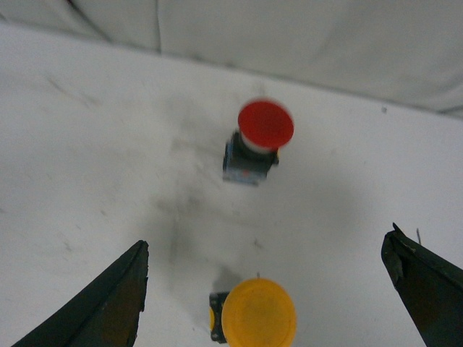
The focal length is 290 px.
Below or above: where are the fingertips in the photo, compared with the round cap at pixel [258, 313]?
above
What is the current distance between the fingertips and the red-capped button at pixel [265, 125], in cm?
10.2 centimeters
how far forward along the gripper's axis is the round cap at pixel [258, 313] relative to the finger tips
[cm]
1.2 centimeters
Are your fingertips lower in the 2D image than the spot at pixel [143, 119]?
yes
